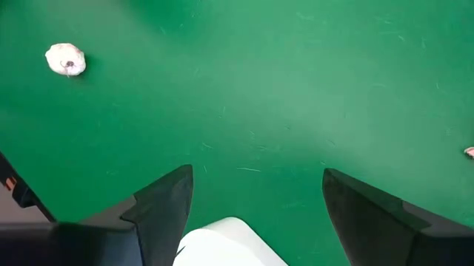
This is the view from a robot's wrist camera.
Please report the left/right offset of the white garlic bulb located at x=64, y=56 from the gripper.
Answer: 24.5cm left.
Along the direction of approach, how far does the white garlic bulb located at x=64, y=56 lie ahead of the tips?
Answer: 24.2cm.
